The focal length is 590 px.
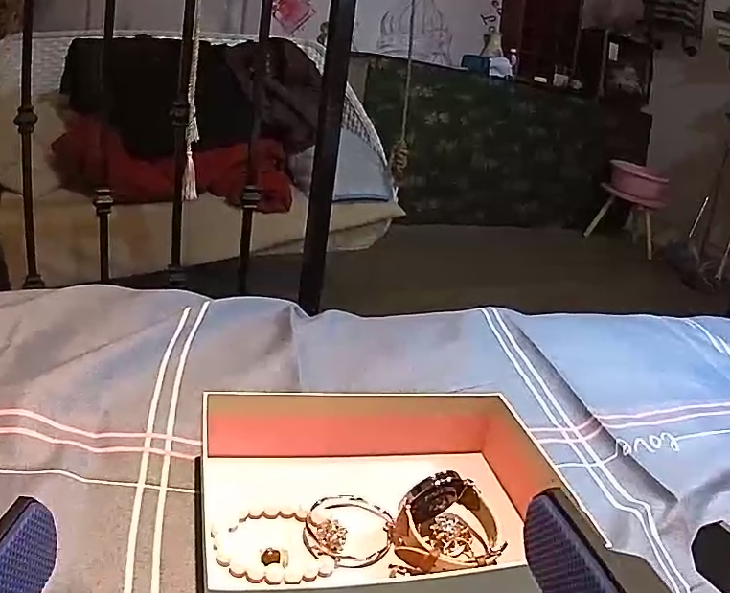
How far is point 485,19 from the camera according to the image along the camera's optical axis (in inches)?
112.37

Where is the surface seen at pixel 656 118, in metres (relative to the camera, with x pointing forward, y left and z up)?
(3.115, -1.768, 1.070)

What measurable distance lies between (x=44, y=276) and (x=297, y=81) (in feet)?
3.136

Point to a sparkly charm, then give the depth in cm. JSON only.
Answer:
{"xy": [333, 534], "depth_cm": 30.4}

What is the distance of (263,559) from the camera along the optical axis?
276 millimetres

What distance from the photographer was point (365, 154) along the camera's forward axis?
163.8 cm

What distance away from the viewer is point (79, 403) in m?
0.353

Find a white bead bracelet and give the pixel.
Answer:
(260,552)

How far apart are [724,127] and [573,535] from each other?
3346mm

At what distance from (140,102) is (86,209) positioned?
1.162 ft

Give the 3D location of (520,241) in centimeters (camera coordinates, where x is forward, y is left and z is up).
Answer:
(271.7, -73.9, 26.0)

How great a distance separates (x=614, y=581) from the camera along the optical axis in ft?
0.262

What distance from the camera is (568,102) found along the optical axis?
9.194 ft

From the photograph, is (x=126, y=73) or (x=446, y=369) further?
(x=126, y=73)

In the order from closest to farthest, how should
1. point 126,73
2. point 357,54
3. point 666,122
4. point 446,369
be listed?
point 446,369
point 126,73
point 357,54
point 666,122

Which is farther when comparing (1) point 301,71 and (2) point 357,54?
(2) point 357,54

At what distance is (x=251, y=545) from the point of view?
0.946 feet

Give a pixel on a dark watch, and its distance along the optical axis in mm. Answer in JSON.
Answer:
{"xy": [446, 513], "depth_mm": 336}

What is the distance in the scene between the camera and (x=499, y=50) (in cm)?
290.7

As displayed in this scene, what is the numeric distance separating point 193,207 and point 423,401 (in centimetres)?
108.7
